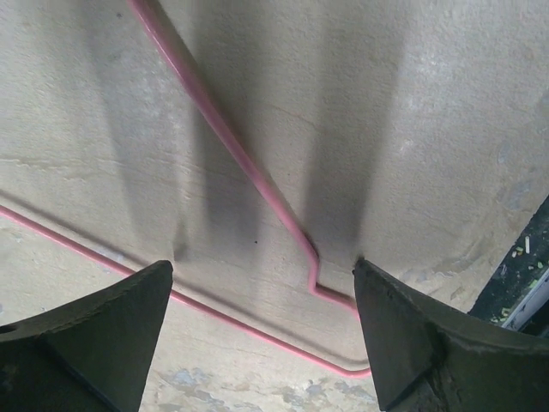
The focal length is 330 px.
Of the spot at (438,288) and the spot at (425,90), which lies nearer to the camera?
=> The spot at (425,90).
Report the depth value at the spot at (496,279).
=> Approx. 0.172 m.
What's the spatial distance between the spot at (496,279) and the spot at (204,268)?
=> Approx. 0.149 m.
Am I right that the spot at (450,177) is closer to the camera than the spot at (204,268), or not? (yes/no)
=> Yes.
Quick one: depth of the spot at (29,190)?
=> Approx. 0.139 m.
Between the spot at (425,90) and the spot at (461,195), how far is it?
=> Approx. 0.045 m.
